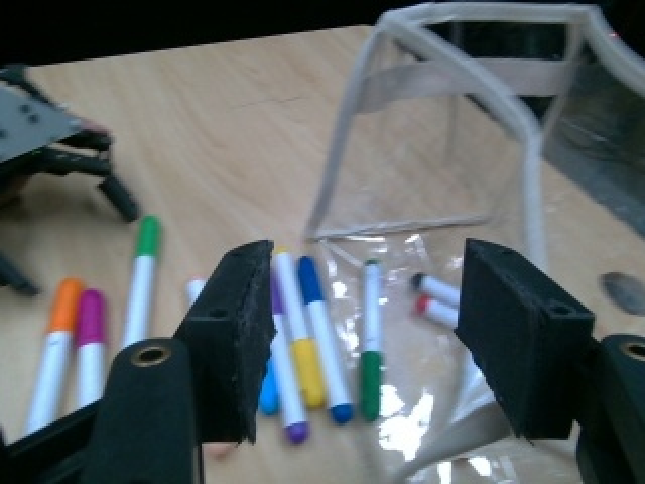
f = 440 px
### I need to know: is the spot at column 69, row 392 over 6.5 in from the camera?
Yep.

### Which is more close to camera, the spot at column 438, row 57 or the spot at column 383, row 410?
The spot at column 438, row 57.

### Which is nearer to us in this shot, the spot at column 555, row 341 or the spot at column 123, row 126?
The spot at column 555, row 341.

### Checking: how far is the spot at column 61, row 289 from my camera right now?
12.3 in.

### I want to know how far the spot at column 643, row 93 is from the camera.
9.1 in.

### Determine the distance from the spot at column 61, row 289 to the spot at column 383, row 410.
9.6 in.

